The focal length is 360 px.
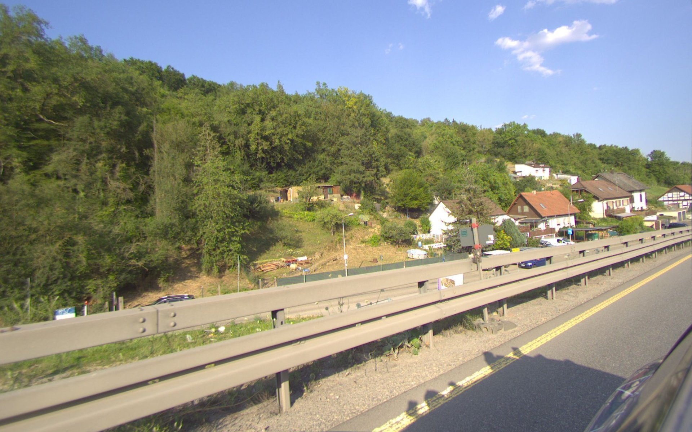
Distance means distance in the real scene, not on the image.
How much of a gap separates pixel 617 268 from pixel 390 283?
28.3 m

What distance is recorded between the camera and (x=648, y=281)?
7908 mm

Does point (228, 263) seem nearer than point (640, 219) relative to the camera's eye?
Yes

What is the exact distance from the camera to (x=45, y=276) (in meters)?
26.0

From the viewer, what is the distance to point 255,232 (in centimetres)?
4823

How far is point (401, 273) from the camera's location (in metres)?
40.2

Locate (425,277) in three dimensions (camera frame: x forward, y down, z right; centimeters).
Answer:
(4003, 701, 946)

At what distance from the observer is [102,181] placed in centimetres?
4149

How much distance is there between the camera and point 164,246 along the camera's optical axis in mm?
32035

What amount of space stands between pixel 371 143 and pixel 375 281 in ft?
104

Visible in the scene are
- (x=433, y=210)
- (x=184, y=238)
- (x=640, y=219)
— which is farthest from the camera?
(x=640, y=219)

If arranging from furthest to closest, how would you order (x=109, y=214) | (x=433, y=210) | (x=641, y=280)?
(x=433, y=210) → (x=109, y=214) → (x=641, y=280)

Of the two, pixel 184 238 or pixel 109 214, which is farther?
pixel 109 214

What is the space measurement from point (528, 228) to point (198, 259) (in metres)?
50.4

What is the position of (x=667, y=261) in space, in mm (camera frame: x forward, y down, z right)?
(11535, 1533, 10517)

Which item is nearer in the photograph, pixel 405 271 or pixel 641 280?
pixel 641 280

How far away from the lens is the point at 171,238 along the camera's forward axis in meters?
35.3

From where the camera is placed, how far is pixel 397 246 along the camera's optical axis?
2106 inches

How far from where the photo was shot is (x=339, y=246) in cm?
5091

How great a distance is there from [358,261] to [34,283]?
106ft

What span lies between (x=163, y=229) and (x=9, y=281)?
11.1 metres

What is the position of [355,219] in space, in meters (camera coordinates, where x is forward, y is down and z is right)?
(57.91, 1.15, 2.38)

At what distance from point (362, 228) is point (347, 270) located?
20738mm
